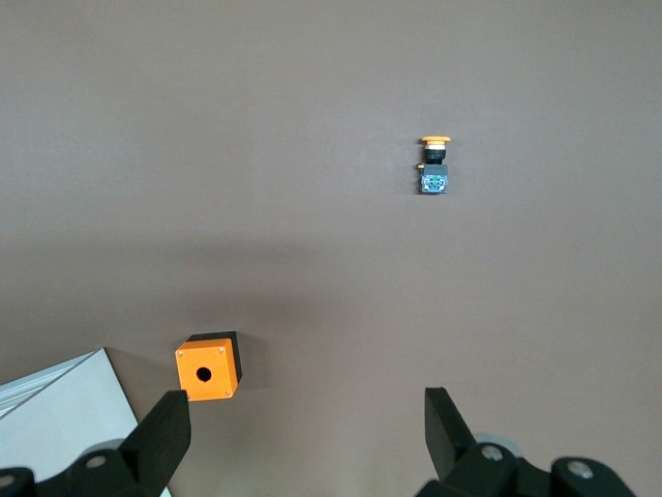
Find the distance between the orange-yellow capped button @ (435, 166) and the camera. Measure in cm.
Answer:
54.5
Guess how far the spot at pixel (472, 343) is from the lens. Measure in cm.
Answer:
61.3
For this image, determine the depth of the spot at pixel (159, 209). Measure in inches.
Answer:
23.3
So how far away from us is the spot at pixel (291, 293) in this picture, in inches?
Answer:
23.9
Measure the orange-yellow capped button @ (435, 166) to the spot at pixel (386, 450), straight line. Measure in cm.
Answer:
45.3
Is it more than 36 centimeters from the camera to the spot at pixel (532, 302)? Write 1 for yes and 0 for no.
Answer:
1
